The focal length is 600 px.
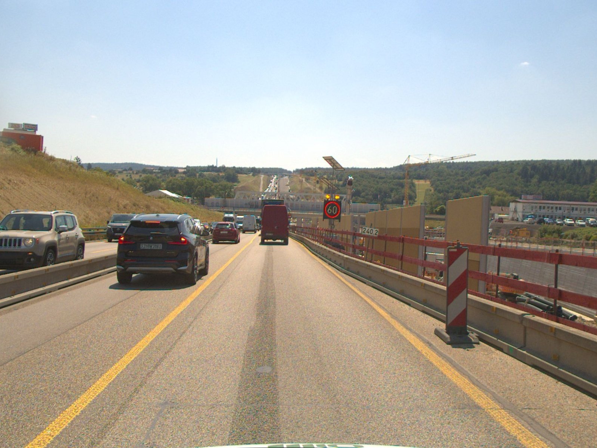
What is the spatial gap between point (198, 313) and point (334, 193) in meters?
37.8

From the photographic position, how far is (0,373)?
5.90 metres

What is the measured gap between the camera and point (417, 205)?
3467cm

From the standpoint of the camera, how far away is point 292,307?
10.8 m

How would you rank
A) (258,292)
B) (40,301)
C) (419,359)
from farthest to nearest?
1. (258,292)
2. (40,301)
3. (419,359)

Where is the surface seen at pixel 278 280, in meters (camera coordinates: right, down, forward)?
(-0.53, 1.40, 15.79)

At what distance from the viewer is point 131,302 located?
11.3 meters

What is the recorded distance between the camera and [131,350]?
7.05 meters

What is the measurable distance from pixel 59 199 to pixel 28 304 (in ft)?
168

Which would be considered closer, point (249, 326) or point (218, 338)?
point (218, 338)

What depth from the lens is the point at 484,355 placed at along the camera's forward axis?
7435 mm

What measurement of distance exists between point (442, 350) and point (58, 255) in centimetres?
1232

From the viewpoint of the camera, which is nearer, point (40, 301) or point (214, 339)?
point (214, 339)

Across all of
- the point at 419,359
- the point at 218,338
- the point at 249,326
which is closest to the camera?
the point at 419,359

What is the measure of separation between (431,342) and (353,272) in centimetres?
951

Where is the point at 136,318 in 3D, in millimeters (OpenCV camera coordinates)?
(-2545, 1407, 9394)

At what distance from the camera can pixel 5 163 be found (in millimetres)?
55781

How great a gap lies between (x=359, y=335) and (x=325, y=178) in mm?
39841

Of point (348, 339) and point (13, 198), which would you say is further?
point (13, 198)

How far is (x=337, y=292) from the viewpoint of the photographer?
13316 mm

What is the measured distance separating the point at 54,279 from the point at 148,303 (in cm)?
302

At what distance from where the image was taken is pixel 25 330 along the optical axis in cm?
811

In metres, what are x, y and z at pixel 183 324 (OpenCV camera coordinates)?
(-1.68, 1.39, 8.74)
